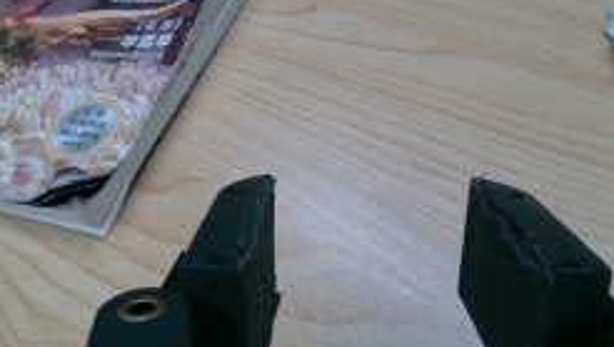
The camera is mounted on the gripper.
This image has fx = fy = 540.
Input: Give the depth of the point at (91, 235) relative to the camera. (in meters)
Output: 0.183
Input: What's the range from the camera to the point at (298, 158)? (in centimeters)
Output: 19.0
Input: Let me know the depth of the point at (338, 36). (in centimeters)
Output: 22.4
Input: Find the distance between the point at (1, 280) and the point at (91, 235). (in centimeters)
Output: 3.0
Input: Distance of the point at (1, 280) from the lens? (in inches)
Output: 6.9
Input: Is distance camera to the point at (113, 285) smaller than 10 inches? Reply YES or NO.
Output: YES
